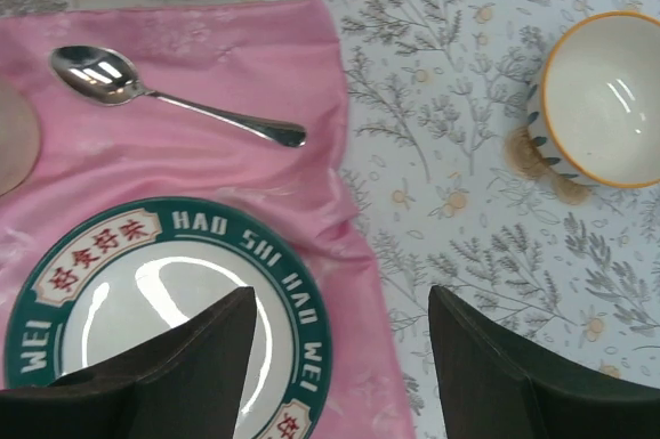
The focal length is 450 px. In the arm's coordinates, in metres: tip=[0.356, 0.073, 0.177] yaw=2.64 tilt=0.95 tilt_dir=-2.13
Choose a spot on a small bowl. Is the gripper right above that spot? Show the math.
Small bowl: at (621, 97)
Where the gripper would land: (324, 285)
Gap right in the picture: about 0.205 m
Gap up in the picture: about 0.131 m
Picture right, in the arm's axes = (cos(yaw), sin(yaw)) = (cos(2.64), sin(2.64)) = (-0.877, 0.481)
Picture up, in the arm's axes = (-sin(yaw), cos(yaw)) = (-0.481, -0.877)
Move = gap right * picture right + gap up * picture up = 0.205 * (-0.877, 0.481) + 0.131 * (-0.481, -0.877) = (-0.243, -0.016) m
Goal = tip + move = (0.356, 0.073) + (-0.243, -0.016) = (0.113, 0.057) m
Distance to move = sqrt((-0.243)^2 + (-0.016)^2) = 0.244 m
Lined up (within 0.02 m)? 0.244 >= 0.02, so no
